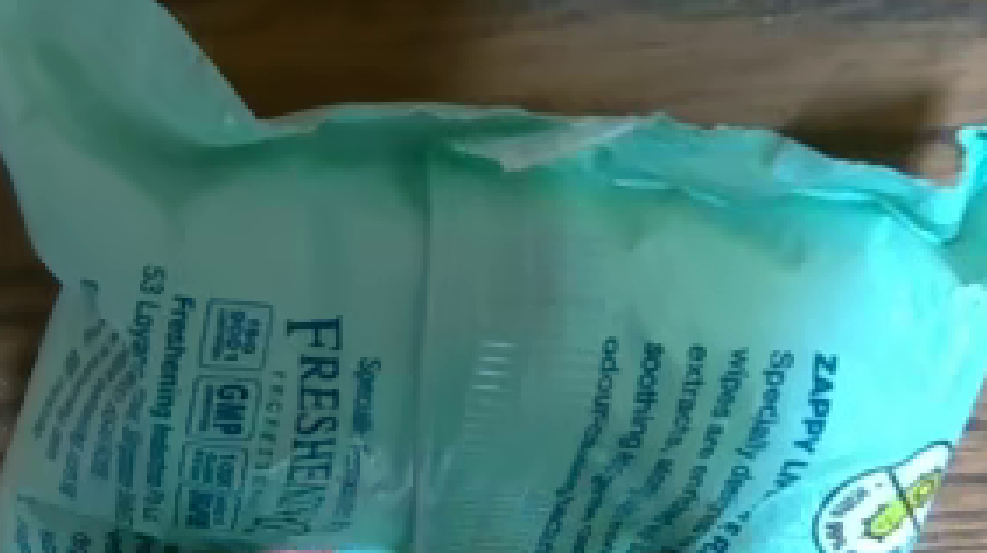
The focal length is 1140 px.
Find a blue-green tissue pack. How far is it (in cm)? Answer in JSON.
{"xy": [484, 348], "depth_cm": 8.0}
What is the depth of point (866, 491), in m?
0.088
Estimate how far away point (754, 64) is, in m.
0.096
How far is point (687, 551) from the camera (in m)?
0.089
